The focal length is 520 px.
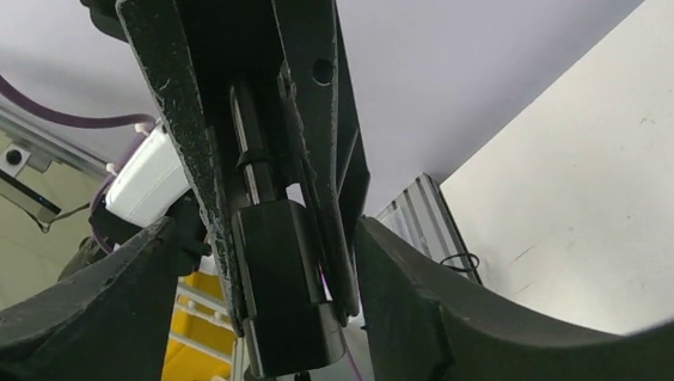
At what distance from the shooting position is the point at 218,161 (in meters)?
0.173

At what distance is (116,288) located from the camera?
8.7 centimetres

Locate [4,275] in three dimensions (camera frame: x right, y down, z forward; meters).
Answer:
(-1.742, 0.448, 2.519)

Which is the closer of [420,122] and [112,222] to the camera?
[112,222]

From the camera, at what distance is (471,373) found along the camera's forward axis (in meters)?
0.068

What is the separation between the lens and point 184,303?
2520mm

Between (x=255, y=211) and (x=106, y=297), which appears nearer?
(x=106, y=297)

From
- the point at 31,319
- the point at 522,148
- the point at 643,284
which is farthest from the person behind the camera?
the point at 522,148

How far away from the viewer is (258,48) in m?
0.180

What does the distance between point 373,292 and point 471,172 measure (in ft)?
2.269

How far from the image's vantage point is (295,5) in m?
0.173

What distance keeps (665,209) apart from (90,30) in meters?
0.720

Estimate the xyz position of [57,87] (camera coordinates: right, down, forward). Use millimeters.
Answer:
(-422, -155, 726)

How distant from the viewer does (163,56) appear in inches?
6.66

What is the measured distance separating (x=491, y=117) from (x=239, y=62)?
719mm

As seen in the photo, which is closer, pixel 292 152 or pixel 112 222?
pixel 292 152

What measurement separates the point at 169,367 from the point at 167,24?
276.7 centimetres

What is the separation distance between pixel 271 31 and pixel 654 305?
47.1cm

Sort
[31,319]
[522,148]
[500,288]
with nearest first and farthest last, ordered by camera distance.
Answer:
1. [31,319]
2. [500,288]
3. [522,148]

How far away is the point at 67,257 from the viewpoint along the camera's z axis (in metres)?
2.809

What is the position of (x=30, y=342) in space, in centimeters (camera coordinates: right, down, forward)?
(-3.6, 1.8, 5.7)

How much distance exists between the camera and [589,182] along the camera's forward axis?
62.1 centimetres
